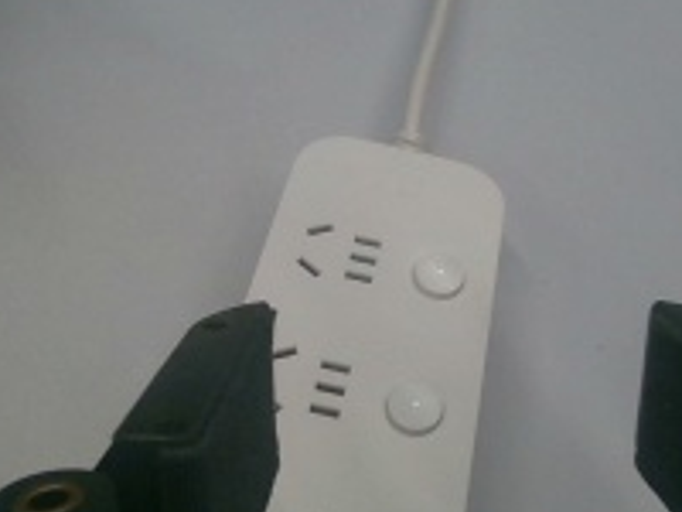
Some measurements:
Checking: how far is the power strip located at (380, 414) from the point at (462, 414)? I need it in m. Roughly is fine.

0.02

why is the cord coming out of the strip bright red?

it isn't red, the cord is a whitish colour.

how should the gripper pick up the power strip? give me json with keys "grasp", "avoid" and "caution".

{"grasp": "close the jaws on the two long sides of the body", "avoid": "pressing the round buttons or pulling on the cord", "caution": "lift slowly since the attached cord may tug on it"}

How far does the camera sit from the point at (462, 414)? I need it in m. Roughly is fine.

0.19

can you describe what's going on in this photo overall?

a white power strip with slotted outlets and round buttons lies on a plain pale surface, its cord running off the top of the view. dark gripper jaws reach in from the left and right edges, and the left one covers part of the strip. the picture is a bit soft and dim.

